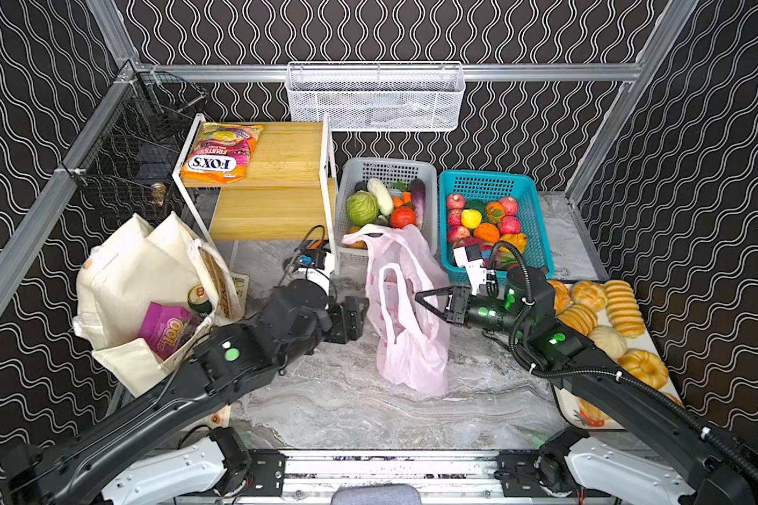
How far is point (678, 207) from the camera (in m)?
0.841
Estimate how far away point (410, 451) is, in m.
0.794
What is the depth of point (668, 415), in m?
0.467
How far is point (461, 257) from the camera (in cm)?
71.1
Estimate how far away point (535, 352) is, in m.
0.593
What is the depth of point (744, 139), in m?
0.687
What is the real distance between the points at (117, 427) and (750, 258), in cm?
96.9
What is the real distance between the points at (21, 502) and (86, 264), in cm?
41.2
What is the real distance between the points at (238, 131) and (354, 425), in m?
0.649
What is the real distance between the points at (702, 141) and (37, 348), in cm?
127.4
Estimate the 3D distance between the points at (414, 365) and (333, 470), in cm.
28.3
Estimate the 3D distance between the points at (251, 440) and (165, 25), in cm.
90.4
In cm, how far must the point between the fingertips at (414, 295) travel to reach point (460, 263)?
10.2
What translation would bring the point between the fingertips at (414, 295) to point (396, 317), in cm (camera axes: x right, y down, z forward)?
-4.4, 1.8, -11.3
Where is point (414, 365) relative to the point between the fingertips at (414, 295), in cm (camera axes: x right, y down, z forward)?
-0.4, 11.8, -3.7
